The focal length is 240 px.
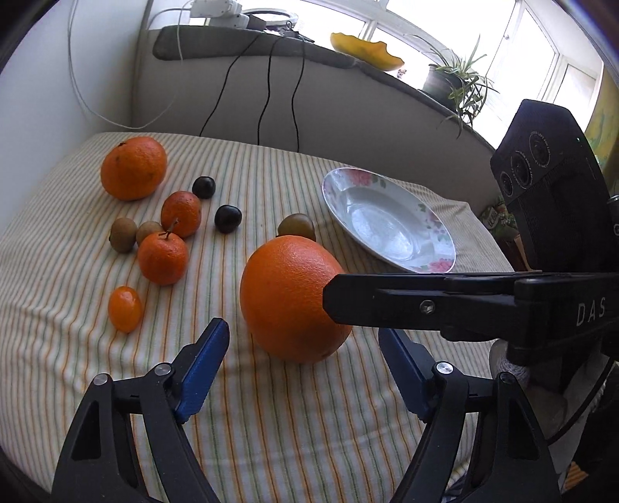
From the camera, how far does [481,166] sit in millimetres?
577

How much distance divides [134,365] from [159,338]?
2.5 cm

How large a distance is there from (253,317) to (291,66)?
0.461 meters

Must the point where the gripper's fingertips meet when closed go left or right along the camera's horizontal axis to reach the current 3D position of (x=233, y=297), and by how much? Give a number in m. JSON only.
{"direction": "left", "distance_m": 0.049}

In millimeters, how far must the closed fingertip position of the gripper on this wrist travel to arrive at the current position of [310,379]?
41

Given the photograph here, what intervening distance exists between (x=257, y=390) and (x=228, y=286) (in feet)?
0.246

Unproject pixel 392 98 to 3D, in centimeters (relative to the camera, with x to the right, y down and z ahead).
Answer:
(19.9, -35.9, 42.3)

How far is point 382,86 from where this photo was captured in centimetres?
40.2

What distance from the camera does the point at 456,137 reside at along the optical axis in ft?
1.645

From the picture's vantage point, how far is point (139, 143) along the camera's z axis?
0.162 metres

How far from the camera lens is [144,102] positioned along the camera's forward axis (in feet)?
1.120

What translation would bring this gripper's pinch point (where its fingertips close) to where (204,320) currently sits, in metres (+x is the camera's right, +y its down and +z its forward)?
(-0.064, 0.005, 0.008)

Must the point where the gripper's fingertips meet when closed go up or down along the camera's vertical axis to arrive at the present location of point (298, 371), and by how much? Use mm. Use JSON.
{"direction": "down", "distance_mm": 36}

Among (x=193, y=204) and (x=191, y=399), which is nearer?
(x=191, y=399)

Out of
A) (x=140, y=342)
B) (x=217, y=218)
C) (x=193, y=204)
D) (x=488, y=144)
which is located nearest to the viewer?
(x=140, y=342)

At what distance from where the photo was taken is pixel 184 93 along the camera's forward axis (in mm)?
347

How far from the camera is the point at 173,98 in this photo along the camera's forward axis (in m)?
0.350

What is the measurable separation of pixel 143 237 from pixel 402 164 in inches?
24.13

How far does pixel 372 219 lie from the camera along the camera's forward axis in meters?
0.272

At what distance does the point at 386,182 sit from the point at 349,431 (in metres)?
0.298

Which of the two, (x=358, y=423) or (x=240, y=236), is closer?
(x=358, y=423)

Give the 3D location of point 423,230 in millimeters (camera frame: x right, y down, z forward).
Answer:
(154, -35, 279)

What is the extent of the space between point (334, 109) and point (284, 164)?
24.7 centimetres

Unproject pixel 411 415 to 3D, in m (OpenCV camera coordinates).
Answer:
(0.077, 0.114, 0.131)

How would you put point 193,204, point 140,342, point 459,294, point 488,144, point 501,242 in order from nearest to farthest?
point 459,294, point 140,342, point 193,204, point 488,144, point 501,242

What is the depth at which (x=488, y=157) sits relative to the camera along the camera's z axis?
0.550 m

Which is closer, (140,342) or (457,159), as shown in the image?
(140,342)
